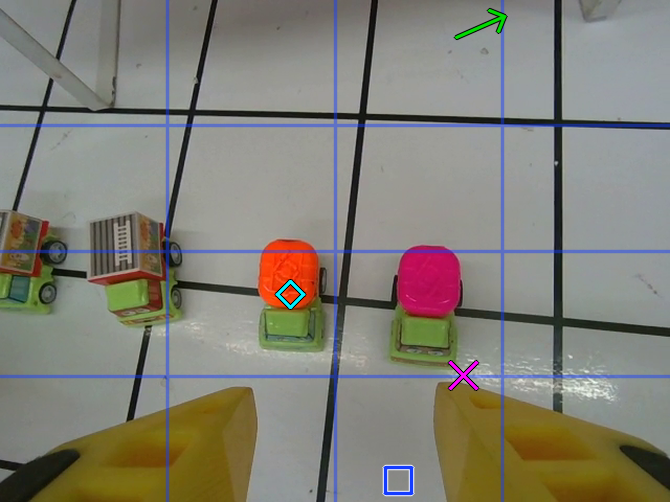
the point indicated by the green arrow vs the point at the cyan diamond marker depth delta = 5.3 cm.
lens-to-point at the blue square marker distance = 18.3 cm.
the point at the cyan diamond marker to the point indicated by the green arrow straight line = 19.3 cm.
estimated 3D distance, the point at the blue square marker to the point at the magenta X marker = 5.5 cm.
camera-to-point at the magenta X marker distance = 18.9 cm.
